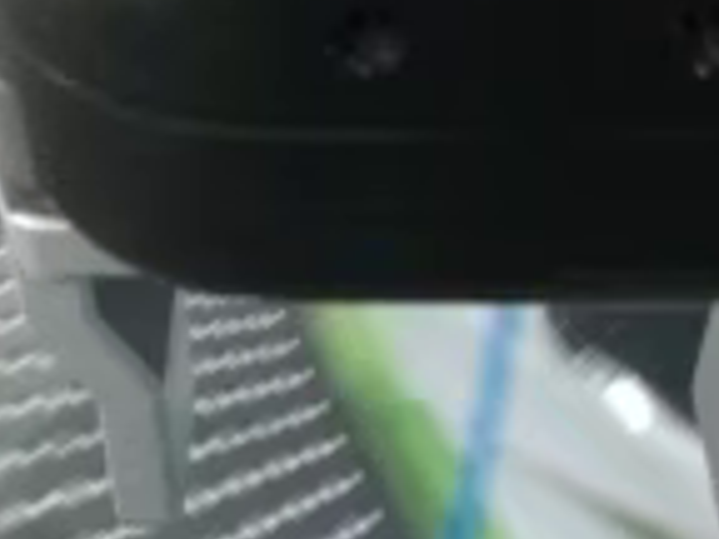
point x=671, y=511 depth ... 27.7 inches
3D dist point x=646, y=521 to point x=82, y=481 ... 13.9 inches
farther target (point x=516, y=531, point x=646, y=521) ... point x=646, y=521
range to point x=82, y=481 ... 14.1 inches
